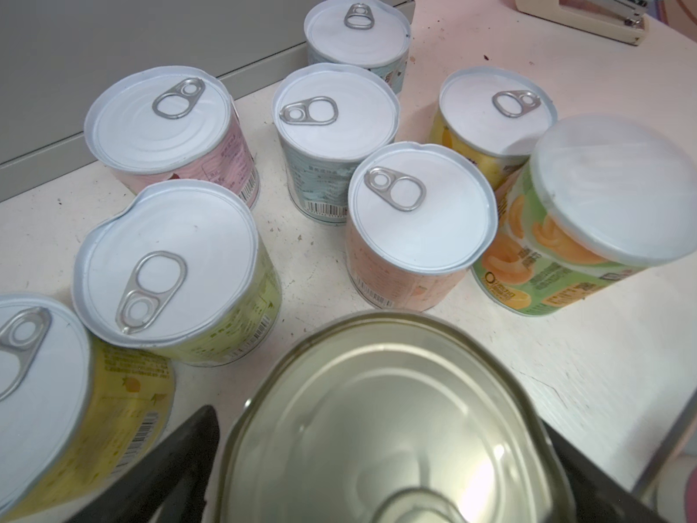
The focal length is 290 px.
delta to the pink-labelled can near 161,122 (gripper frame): Left by 106 mm / up by 77 mm / forward by 113 mm.
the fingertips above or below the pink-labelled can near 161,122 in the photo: Below.
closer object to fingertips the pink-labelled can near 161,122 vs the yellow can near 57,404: The yellow can.
